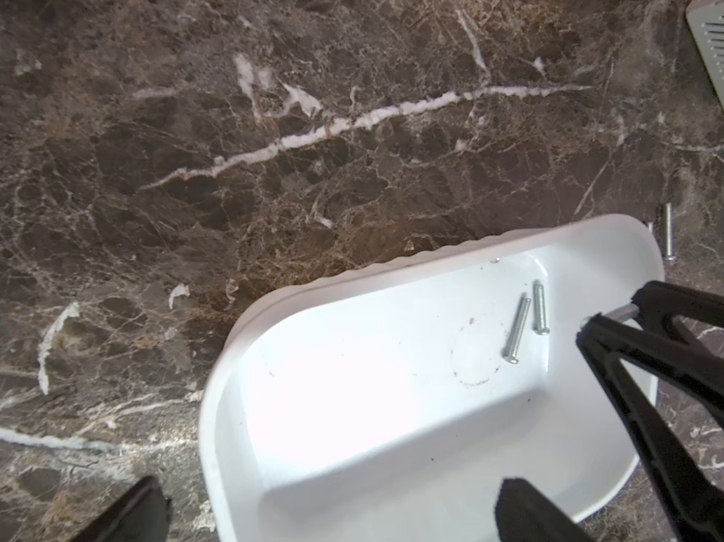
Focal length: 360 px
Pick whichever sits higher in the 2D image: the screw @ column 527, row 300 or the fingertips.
The screw @ column 527, row 300 is higher in the 2D image.
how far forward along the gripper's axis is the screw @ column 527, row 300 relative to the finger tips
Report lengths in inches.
6.0 inches along the approach axis.
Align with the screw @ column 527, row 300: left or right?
Looks like right.
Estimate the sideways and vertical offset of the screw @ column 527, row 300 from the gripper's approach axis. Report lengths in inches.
Go 5.2 inches right and 1.0 inches down.
